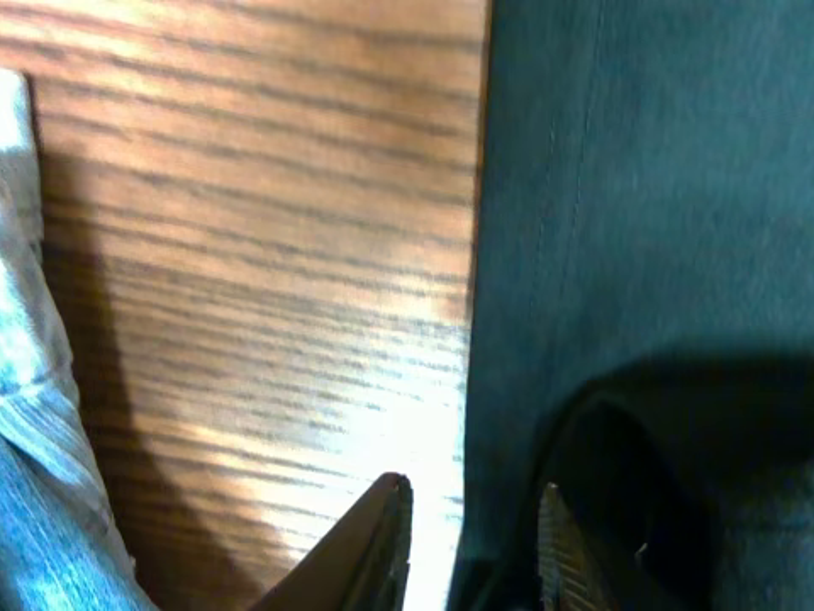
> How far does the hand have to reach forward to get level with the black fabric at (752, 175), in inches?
The black fabric at (752, 175): 1.5 inches.
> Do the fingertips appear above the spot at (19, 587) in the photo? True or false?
True.
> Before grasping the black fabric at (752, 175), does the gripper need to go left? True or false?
False
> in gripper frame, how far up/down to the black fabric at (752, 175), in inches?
Go 1.9 inches up.
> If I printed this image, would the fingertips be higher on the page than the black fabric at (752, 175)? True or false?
False.
